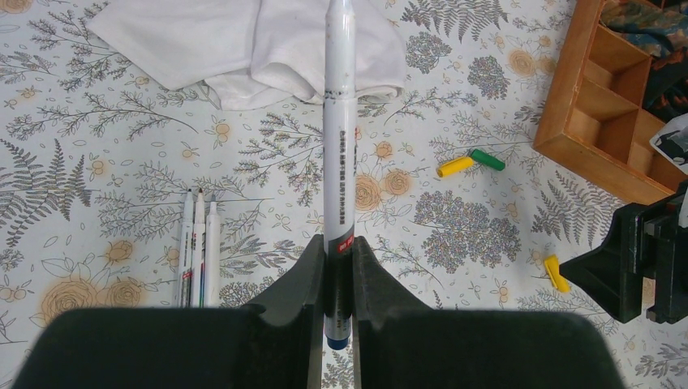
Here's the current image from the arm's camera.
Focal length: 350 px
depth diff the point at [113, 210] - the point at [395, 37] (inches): -2.8
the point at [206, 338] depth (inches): 1.3
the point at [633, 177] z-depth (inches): 15.6
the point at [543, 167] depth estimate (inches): 16.8
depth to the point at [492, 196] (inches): 15.8
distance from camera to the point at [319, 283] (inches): 3.7
